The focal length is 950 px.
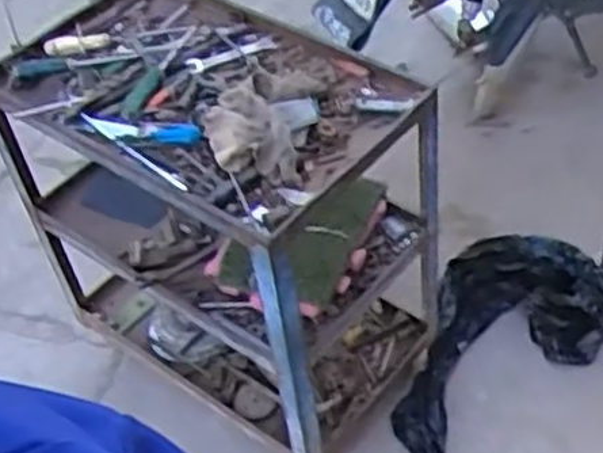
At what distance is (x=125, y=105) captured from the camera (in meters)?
1.57

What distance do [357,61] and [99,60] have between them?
0.44 m

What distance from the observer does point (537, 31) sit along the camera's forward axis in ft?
8.38

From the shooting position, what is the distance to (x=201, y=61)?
159.7 cm

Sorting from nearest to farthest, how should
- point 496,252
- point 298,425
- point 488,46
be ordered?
point 298,425, point 496,252, point 488,46

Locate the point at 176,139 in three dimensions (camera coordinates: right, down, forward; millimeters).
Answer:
(-194, -137, 1497)

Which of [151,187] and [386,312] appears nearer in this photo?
[151,187]

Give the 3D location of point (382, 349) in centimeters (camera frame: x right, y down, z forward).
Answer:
(17.0, 25.6, 196.8)

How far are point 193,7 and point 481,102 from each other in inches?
41.19

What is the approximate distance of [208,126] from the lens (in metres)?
1.46

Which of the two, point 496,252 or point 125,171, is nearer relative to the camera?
point 125,171

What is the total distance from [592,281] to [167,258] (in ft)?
2.96

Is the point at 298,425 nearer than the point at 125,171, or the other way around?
the point at 125,171

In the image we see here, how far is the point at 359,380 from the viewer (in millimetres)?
1937

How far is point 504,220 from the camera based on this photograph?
7.677 ft

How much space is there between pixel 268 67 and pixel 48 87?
1.210 ft

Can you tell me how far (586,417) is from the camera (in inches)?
75.65

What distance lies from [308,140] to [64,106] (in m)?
0.40

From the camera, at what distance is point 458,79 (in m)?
2.53

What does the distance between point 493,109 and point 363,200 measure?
98.2cm

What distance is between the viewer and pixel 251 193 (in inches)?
55.09

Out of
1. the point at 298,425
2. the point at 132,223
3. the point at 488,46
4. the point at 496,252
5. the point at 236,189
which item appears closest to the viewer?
the point at 236,189

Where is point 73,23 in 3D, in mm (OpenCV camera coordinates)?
(-402, -359, 1708)
